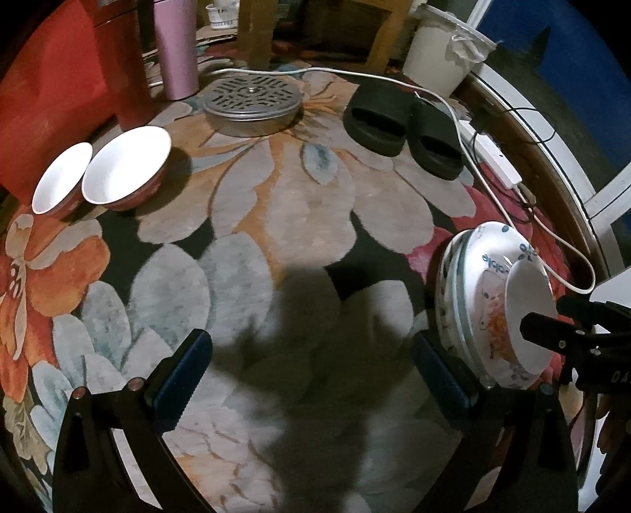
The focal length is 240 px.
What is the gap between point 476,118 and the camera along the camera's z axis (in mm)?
364

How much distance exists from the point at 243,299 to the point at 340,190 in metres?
0.155

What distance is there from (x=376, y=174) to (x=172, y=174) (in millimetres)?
246

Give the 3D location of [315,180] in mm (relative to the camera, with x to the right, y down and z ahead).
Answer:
(1, -91, 258)

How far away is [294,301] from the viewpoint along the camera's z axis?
202mm

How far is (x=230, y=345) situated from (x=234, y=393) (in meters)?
0.039

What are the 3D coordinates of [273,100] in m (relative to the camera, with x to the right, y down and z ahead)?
(-0.053, -0.207, 0.256)

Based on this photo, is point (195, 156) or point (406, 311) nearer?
point (406, 311)

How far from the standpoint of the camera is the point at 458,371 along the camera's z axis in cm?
7.2

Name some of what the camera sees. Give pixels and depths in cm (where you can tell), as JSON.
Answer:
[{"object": "white bucket", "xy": [442, 47]}, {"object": "white cable", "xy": [496, 201]}, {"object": "round perforated metal lid", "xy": [252, 99], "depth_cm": 25.2}, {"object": "pink tumbler", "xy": [176, 47]}]

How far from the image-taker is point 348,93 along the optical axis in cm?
36.4

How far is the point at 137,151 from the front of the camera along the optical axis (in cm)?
19.9

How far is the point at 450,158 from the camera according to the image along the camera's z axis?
310 millimetres

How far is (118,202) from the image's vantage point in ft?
0.523

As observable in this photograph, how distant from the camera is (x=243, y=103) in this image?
24.3 centimetres

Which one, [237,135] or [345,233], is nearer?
[345,233]

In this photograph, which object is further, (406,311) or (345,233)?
(345,233)

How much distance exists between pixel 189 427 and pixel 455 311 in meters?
0.239
